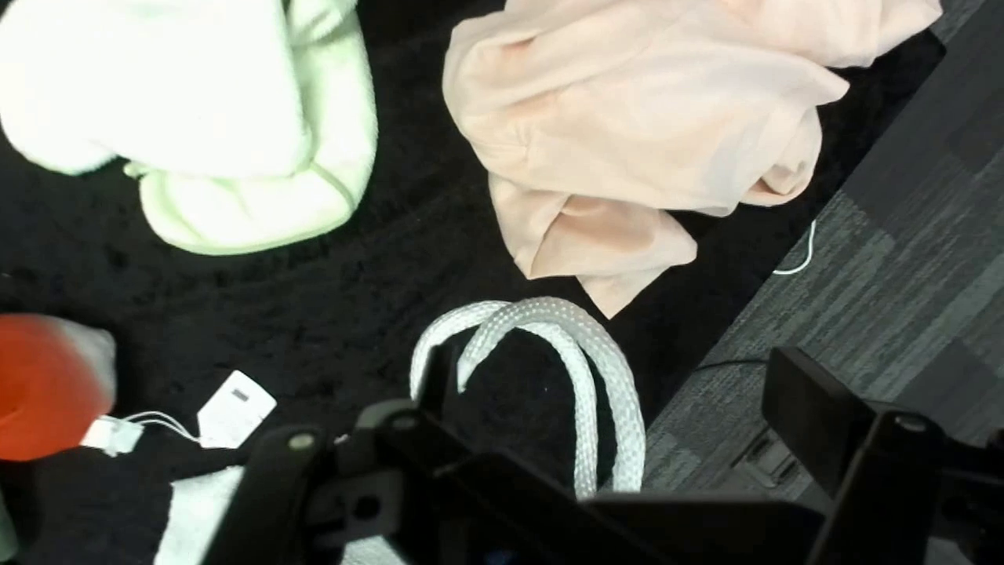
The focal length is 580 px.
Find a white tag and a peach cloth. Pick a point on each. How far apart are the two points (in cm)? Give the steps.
White tag: pixel (238, 406), depth ≈ 36.1 cm
Peach cloth: pixel (632, 104), depth ≈ 26.4 cm
Gap in the image plane ≈ 27.6 cm
Depth gap = 36.1 - 26.4 = 9.7 cm
Total distance = √(gap in the image plane² + depth gap²) = √(27.6² + 9.7²) = 29.3 cm
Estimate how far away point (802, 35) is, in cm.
28.4
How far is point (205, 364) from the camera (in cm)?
35.6
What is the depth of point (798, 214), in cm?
34.6
